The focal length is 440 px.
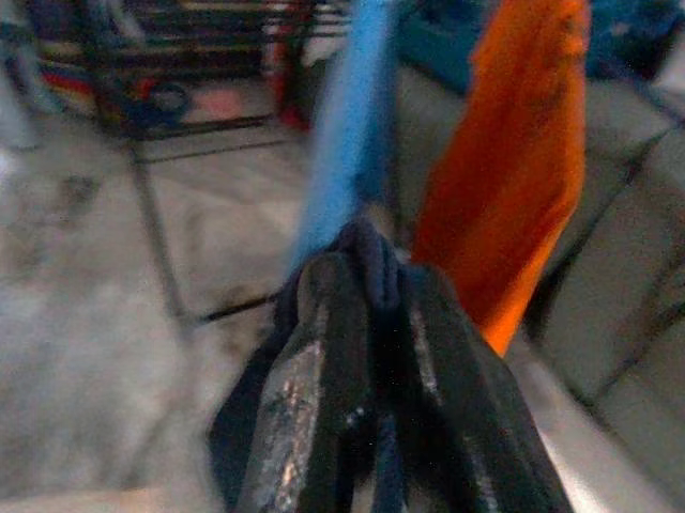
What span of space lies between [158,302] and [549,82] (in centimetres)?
87.2

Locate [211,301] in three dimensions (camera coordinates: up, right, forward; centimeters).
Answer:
(-10.6, -30.8, 97.4)

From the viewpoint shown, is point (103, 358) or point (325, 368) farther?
point (103, 358)

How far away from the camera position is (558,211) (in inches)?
12.73

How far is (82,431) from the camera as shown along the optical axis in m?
0.75

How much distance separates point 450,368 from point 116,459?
0.84 meters

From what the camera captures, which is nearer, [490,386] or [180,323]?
[490,386]

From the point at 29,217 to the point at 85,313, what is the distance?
0.37 meters

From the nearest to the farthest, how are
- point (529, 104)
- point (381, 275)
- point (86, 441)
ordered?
point (381, 275) < point (529, 104) < point (86, 441)

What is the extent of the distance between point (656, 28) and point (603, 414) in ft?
2.59

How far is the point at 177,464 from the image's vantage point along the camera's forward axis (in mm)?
736

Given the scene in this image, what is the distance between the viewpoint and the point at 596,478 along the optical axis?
853 mm

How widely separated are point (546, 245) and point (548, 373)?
0.79 meters

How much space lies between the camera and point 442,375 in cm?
6.1

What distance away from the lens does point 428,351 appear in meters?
0.06

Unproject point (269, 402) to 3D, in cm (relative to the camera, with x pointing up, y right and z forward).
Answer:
(-2.1, -1.1, 6.2)

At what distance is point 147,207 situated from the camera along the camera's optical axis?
778 mm

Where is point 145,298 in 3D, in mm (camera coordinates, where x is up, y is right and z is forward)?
(-98, -452, 959)

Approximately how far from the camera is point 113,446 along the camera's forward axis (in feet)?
2.43

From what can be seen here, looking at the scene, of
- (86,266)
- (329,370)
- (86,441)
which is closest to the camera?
(329,370)

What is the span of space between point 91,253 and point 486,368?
114.7cm

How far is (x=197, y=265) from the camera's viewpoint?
1.05m

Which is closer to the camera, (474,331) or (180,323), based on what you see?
(474,331)
